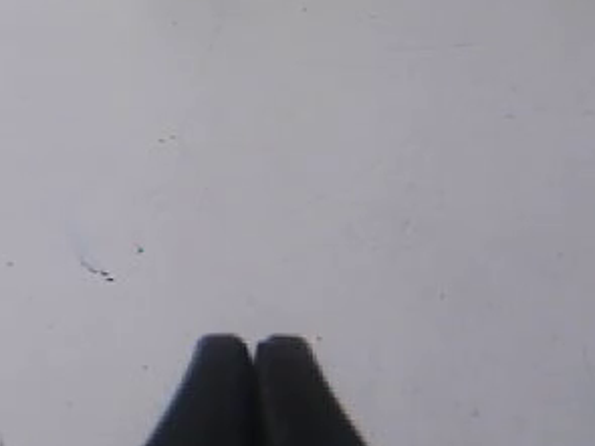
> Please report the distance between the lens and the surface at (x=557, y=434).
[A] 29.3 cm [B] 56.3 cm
[A] 29.3 cm
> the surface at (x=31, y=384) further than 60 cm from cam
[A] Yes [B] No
[B] No
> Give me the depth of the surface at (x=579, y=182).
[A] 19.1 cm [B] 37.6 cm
[B] 37.6 cm
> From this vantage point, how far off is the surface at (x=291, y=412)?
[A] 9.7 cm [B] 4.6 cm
[A] 9.7 cm
